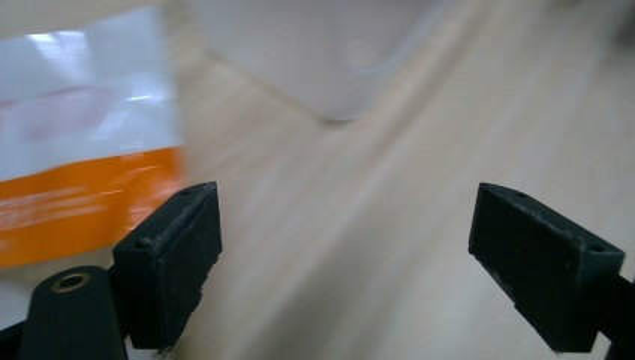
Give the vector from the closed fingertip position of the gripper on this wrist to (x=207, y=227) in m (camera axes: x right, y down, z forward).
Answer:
(-0.037, 0.004, -0.034)

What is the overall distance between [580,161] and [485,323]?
129 mm

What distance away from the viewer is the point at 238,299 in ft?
0.509

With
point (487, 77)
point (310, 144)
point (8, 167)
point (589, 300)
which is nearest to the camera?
point (589, 300)

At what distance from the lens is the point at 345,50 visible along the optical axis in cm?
23.9

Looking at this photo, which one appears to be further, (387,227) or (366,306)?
(387,227)

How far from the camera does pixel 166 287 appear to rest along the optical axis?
0.061 meters

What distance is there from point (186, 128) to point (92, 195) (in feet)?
0.250

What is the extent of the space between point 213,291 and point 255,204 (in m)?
0.049

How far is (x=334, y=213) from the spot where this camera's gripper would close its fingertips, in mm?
67

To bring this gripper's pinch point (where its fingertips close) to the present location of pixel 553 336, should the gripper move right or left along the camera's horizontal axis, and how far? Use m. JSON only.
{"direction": "right", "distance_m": 0.039}

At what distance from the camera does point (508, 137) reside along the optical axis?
0.699 feet

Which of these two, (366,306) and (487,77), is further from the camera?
(487,77)

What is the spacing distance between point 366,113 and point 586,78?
177 millimetres

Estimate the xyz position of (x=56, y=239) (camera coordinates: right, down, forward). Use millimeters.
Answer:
(-106, 24, 131)

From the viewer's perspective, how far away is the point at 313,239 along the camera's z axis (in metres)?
0.172

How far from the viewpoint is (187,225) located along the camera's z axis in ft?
0.234

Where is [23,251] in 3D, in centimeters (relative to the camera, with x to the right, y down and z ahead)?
(-11.9, 2.9, 13.0)

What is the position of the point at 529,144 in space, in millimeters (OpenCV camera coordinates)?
(138, -23, 211)

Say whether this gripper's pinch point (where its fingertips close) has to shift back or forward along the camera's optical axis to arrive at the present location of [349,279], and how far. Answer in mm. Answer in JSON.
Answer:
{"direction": "forward", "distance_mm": 49}

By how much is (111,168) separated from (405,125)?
16.6 cm

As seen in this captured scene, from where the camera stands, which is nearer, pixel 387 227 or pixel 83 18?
pixel 387 227

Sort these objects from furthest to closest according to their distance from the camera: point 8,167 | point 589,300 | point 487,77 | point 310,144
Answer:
point 487,77, point 310,144, point 8,167, point 589,300

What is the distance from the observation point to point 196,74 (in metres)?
0.221

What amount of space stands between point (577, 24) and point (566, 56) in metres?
0.047

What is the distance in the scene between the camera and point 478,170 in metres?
0.199

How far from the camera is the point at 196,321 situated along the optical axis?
0.149m
